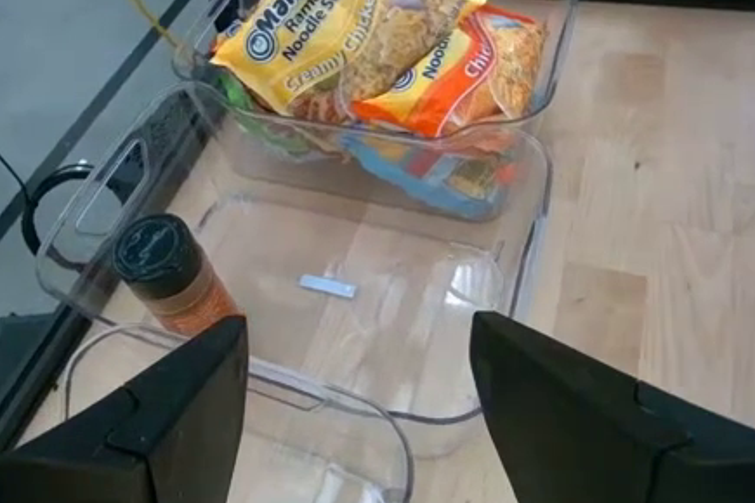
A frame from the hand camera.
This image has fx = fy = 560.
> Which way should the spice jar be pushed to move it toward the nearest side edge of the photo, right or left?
left
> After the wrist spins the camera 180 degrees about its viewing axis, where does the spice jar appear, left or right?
right
